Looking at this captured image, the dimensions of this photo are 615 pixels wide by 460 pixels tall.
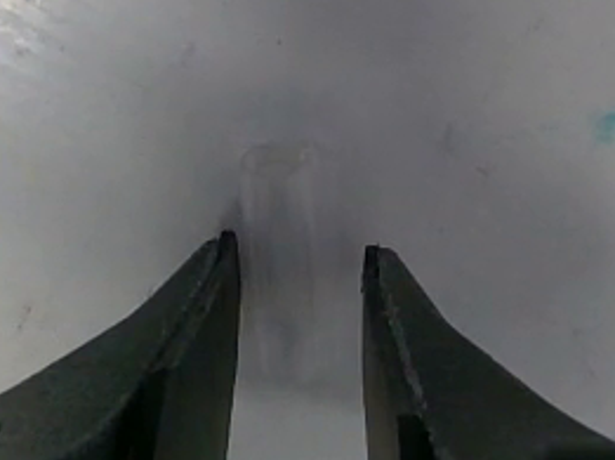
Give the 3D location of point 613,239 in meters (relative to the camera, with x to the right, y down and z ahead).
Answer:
(0.054, 0.002, 0.161)

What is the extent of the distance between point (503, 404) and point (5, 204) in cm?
8.9

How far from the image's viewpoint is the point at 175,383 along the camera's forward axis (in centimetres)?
9.3

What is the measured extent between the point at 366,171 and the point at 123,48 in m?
0.04

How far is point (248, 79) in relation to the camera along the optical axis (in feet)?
0.45

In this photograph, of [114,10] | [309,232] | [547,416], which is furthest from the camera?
[309,232]

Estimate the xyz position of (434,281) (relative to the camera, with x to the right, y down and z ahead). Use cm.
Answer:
(2.2, 0.9, 16.1)

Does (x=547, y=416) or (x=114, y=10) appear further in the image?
(x=114, y=10)

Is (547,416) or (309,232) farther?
(309,232)

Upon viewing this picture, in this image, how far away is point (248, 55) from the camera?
13.6 centimetres

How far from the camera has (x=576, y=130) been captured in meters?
0.15

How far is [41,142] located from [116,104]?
13 mm

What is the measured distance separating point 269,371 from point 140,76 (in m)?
0.06

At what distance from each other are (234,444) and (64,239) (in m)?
0.05

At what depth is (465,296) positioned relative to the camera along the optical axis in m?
0.16

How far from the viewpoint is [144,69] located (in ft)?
0.44

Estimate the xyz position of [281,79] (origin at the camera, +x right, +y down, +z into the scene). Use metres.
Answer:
(-0.004, -0.023, 0.139)

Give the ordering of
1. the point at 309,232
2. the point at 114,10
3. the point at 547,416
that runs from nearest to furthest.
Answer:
the point at 547,416 < the point at 114,10 < the point at 309,232

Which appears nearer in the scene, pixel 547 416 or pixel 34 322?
pixel 547 416

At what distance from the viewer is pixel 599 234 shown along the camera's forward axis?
161 millimetres

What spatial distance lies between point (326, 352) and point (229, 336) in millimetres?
32

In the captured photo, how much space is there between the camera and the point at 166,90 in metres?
0.14

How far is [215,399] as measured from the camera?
12.5 centimetres
